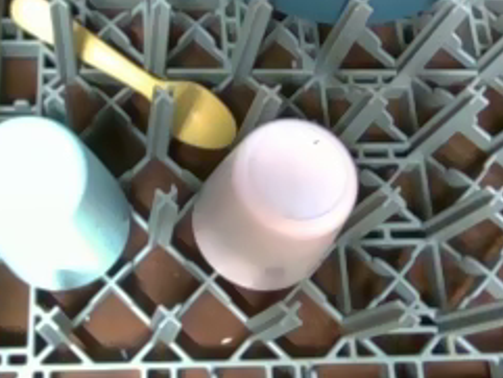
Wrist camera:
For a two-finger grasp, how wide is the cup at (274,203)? 5.9 cm
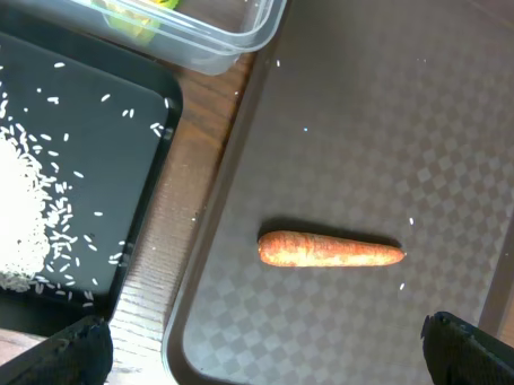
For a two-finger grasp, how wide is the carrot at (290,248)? 2.3 cm
